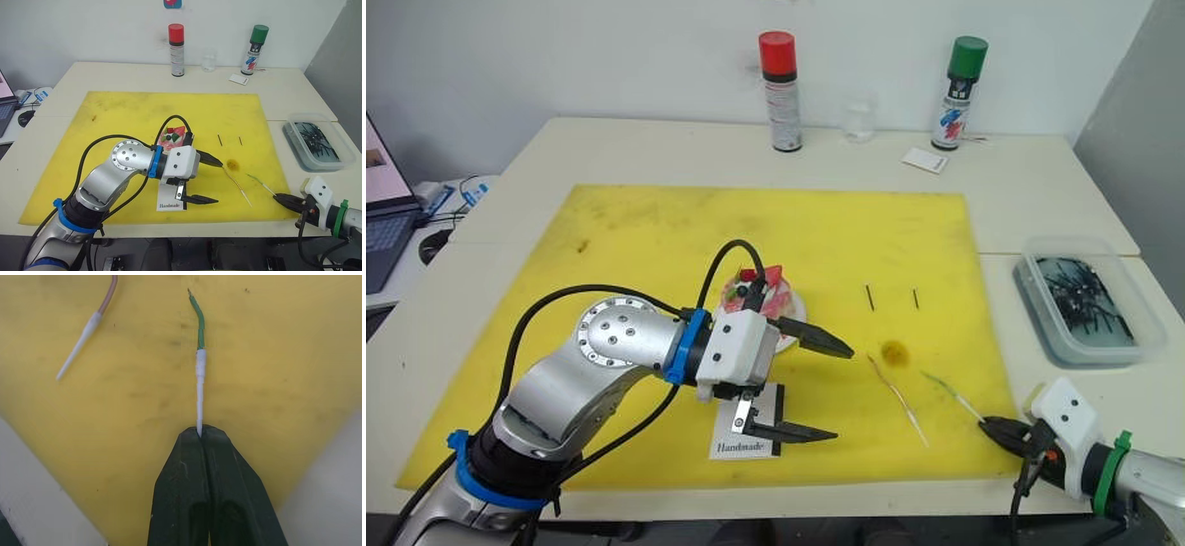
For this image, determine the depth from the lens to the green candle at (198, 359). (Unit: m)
0.111
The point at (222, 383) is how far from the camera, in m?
0.109
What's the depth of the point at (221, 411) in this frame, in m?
0.104
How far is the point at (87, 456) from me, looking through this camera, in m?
0.099
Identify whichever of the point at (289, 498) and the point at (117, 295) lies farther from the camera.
point at (117, 295)
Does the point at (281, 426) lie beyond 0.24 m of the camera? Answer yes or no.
no
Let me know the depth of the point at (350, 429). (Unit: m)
0.102
